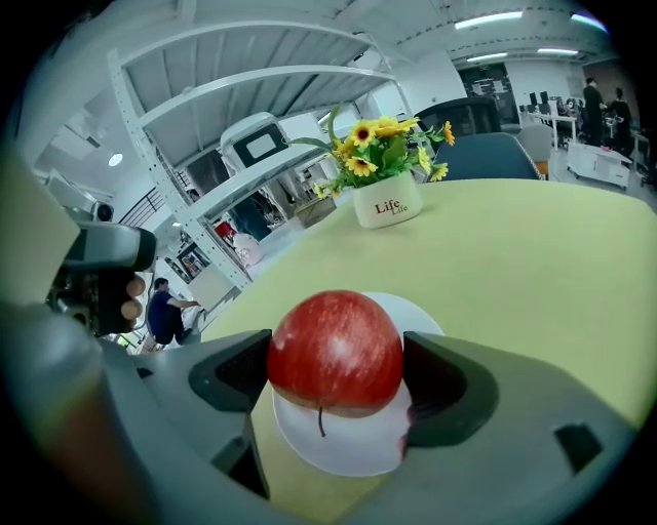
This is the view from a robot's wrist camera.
[request] Would the spot at pixel (398,364) be more than 110 mm from the camera in this shot? True or false?
[reply] false
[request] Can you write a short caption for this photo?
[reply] A gripper holds a shiny piece of fruit above a plate in a busy workspace.
[request] How far back from the lens is the red apple located at (336,353)? No need to be exact. Reply in plain English.
[reply] The depth is 57 mm.
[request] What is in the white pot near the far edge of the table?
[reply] It holds yellow sunflower-like flowers with green leaves.
[request] Depth order question: does the spot at pixel (369,304) come after the spot at pixel (393,318) going away from the camera? True or false?
[reply] false
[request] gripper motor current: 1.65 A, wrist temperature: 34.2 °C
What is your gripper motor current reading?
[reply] 1.65 A
[request] Please identify which of the spot at pixel (256,310) and the spot at pixel (256,170) is nearest the camera. Reply in plain English.
[reply] The spot at pixel (256,310), it seems.
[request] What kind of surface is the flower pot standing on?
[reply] It is standing on a yellow-green tabletop with rounded edges.
